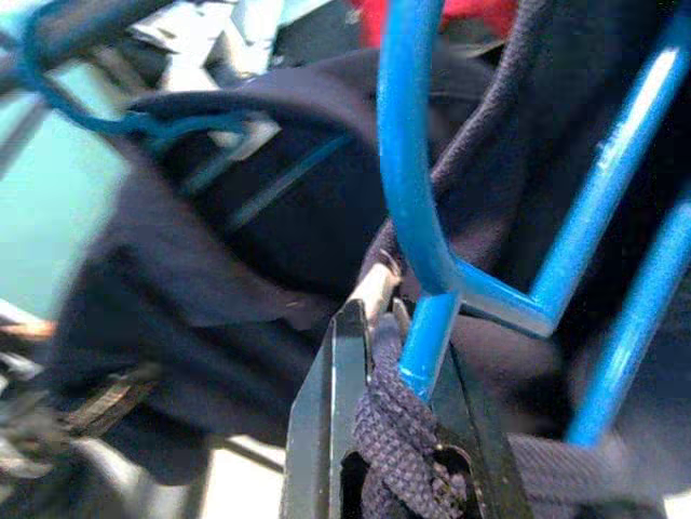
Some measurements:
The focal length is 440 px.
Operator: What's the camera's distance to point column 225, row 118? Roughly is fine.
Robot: Around 23 cm.
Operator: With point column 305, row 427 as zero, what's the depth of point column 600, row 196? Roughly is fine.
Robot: Around 3 cm.
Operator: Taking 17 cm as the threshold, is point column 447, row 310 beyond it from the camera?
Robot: Nope.
